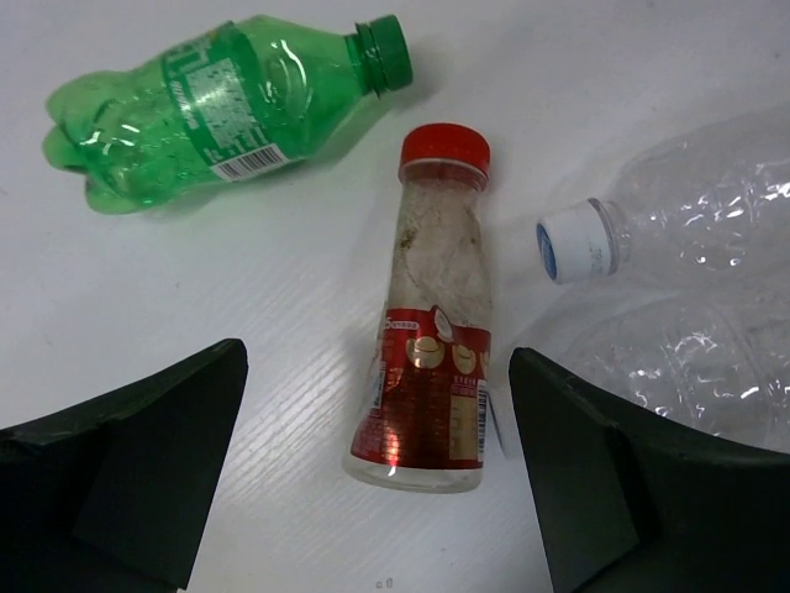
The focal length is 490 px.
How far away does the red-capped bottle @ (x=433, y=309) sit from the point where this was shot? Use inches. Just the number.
7.1
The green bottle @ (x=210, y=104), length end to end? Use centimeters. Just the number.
15.8
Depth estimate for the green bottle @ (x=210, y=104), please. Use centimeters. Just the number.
19.7
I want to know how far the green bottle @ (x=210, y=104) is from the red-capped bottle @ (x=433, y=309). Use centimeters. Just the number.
12.4
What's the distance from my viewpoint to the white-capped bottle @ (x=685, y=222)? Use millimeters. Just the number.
184
